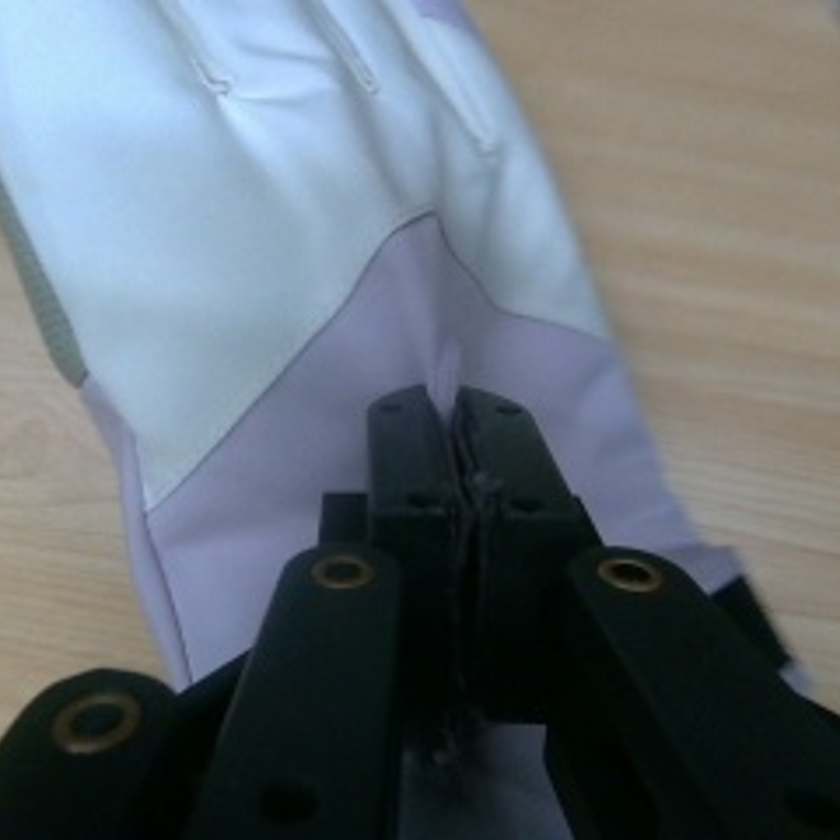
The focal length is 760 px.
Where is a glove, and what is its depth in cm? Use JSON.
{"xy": [267, 180], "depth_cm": 15.4}
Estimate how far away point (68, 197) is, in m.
0.161
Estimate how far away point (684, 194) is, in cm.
19.5
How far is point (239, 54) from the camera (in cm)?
16.7
